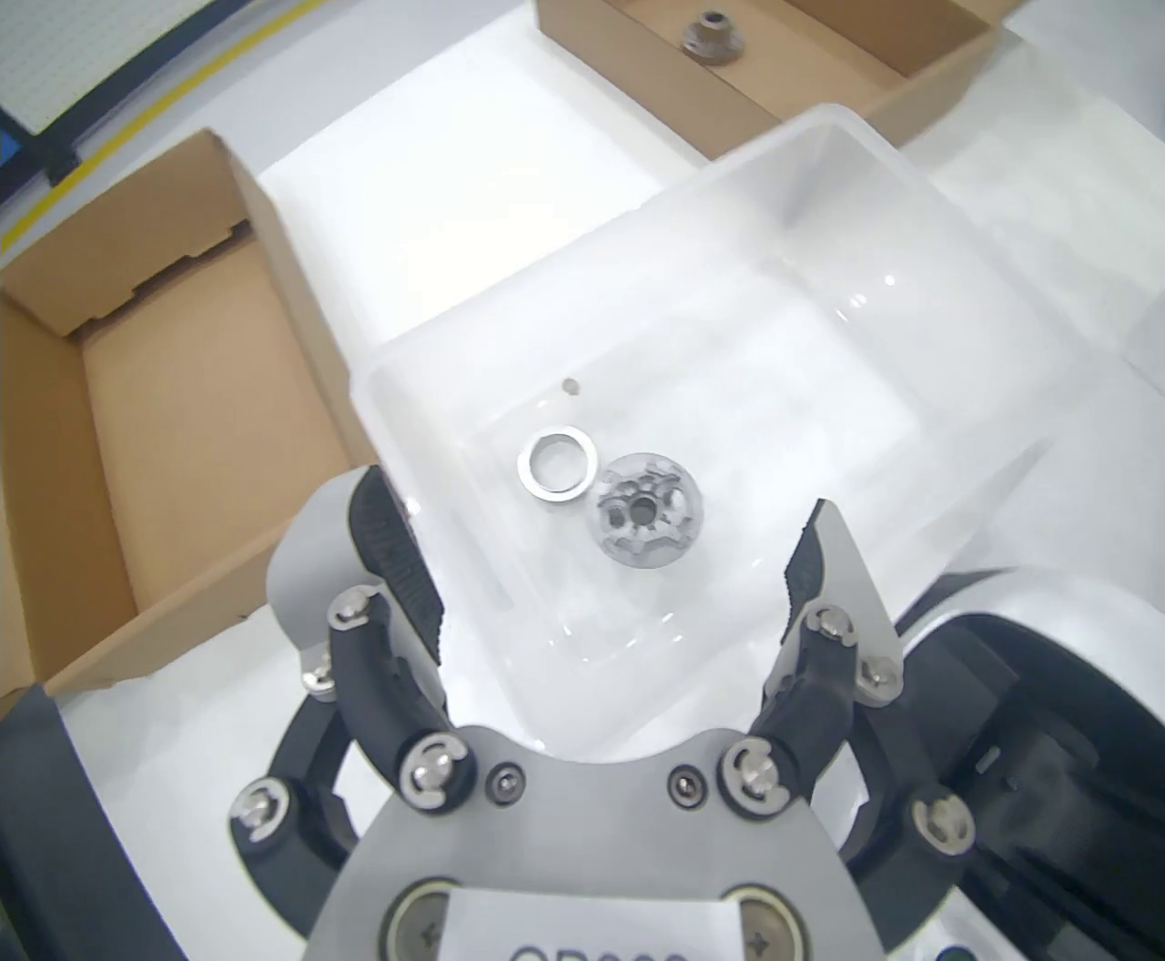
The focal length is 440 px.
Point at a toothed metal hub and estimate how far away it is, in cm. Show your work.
Pixel: (644, 515)
Edges: (645, 453), (645, 568)
Span in pixels = 568 - 453 = 115 px
True span ≈ 5.7 cm
Depth = focal length × true span / span in pixels = 440 × 5.7 / 115 = 21.8 cm
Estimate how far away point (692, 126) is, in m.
0.314
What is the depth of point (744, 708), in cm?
24.0
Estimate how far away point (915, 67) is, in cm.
32.3
